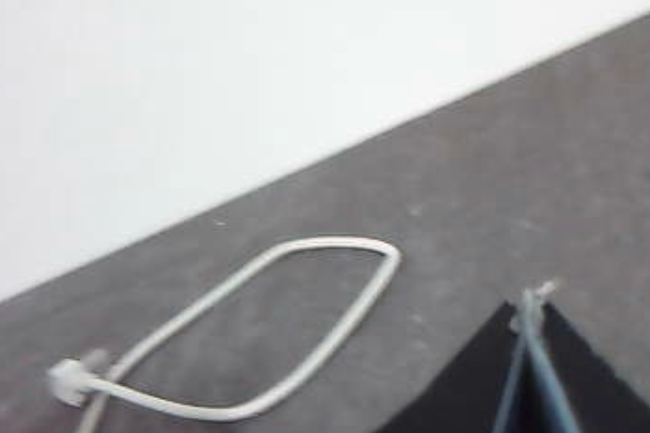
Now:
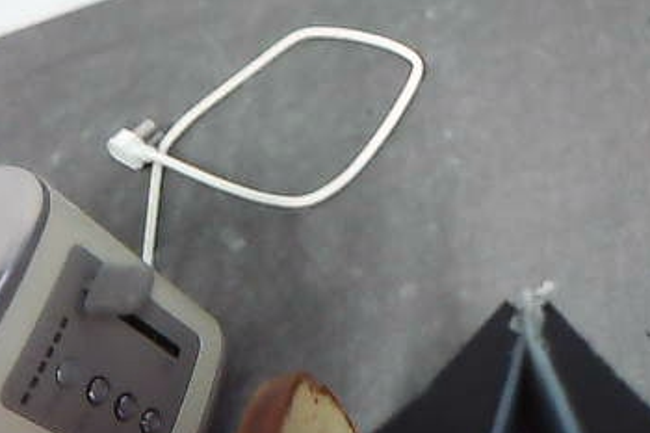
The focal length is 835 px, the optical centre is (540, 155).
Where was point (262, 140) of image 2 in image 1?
[217, 358]
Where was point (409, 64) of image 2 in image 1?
[385, 257]
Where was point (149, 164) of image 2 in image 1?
[90, 396]
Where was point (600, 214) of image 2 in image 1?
hidden
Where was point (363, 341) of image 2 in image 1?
out of view
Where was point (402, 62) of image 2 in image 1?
[378, 257]
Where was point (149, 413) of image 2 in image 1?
out of view
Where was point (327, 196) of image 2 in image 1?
[271, 404]
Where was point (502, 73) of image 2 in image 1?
[484, 250]
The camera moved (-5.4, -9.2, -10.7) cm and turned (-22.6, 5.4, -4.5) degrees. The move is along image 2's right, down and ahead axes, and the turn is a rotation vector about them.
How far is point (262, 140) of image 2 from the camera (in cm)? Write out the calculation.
In image 1: (217, 358)
Lens distortion: small
Corrected for the turn = (217, 358) rotated by (22.6, -5.4, 4.5) degrees = (124, -5)
Parallax in y = -5 − 140 = -145 px
Pixels from centre = -5 − 155 = -160 px
Depth = (focal length × move down − pixels from centre × move ahead) / parallax = (835 × (-9.2) − (-160) × (-10.7)) / (-145) = (-7682 − 1712) / (-145) = -9394 / (-145) = 64.8 cm
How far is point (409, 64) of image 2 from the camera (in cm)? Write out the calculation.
In image 1: (385, 257)
Lens distortion: small
Corrected for the turn = (385, 257) rotated by (22.6, -5.4, 4.5) degrees = (300, -97)
Parallax in y = -97 − 64 = -161 px
Pixels from centre = -97 − 155 = -252 px
Depth = (focal length × move down − pixels from centre × move ahead) / parallax = (835 × (-9.2) − (-252) × (-10.7)) / (-161) = (-7682 − 2696.4) / (-161) = -10378.4 / (-161) = 64.5 cm
